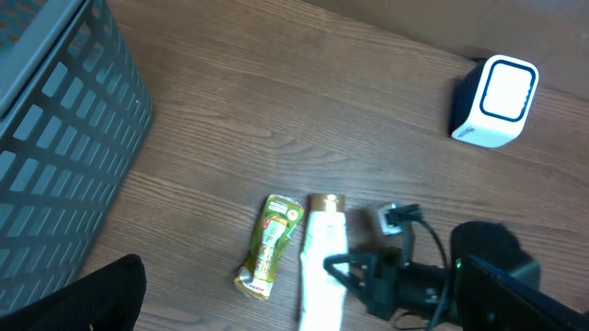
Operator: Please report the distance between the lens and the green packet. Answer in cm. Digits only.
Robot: 40.2
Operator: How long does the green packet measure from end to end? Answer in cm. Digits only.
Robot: 13.5
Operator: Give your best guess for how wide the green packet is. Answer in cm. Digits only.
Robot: 4.5
